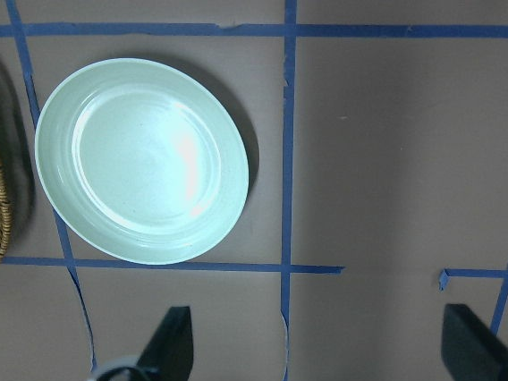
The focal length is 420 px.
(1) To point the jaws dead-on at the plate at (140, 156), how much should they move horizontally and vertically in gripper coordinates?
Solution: left: 156 millimeters, up: 42 millimeters
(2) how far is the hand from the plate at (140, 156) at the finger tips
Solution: approx. 298 millimeters
